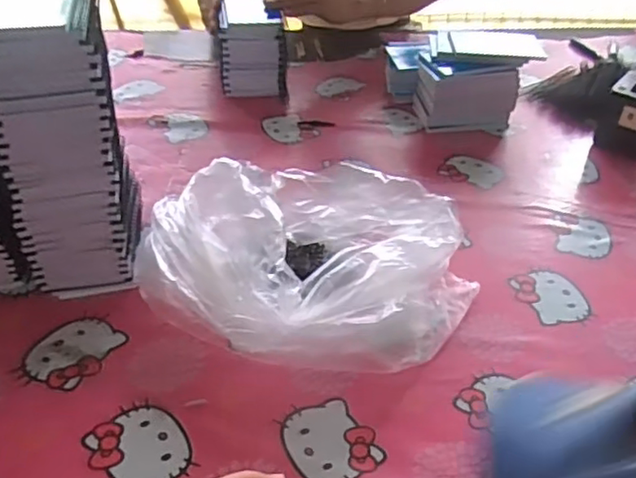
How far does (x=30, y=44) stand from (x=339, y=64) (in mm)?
695

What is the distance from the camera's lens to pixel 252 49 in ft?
3.075

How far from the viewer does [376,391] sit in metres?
0.565

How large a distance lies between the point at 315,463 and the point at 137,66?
783 millimetres

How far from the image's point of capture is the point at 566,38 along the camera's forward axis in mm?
1218

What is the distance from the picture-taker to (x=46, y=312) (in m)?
0.636

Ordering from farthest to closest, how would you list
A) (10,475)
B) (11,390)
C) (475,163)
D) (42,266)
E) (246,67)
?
(246,67)
(475,163)
(42,266)
(11,390)
(10,475)

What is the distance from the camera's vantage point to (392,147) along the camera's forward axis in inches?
35.10

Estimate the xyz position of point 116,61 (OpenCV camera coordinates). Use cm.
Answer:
(-33.7, -29.8, 106.8)

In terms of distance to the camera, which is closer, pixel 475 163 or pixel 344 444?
pixel 344 444

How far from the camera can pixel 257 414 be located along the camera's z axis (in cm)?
54.7

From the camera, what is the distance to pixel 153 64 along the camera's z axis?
1.067m

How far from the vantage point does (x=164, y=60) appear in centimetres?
108.4

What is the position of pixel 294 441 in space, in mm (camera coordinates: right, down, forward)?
(-20, 171, 527)

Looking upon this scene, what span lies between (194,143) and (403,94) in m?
0.342

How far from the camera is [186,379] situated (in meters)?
0.573

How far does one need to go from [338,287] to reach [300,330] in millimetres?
51

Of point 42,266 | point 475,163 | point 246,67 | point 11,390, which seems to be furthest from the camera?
point 246,67

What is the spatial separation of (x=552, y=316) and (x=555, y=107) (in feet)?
1.586

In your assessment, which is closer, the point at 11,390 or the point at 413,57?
the point at 11,390

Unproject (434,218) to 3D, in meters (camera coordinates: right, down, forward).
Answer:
(0.122, -0.022, 0.644)

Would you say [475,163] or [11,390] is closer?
[11,390]

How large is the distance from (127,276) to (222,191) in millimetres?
134
